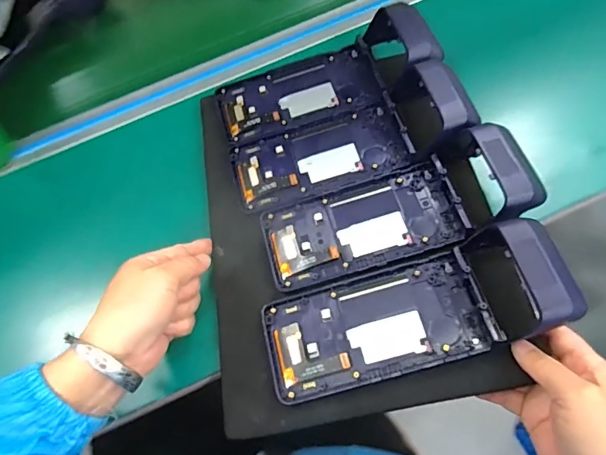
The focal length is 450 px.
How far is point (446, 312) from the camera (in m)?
0.318
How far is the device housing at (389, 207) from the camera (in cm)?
38.3
